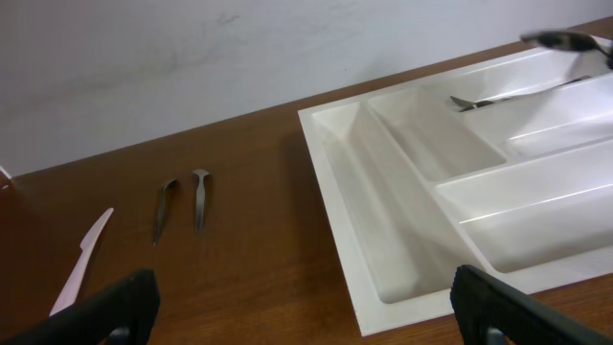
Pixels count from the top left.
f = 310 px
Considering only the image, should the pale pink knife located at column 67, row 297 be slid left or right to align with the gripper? Right.
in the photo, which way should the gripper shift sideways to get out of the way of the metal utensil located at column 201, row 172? Right.
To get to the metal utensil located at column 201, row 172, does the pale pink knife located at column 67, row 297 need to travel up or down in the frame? Up.
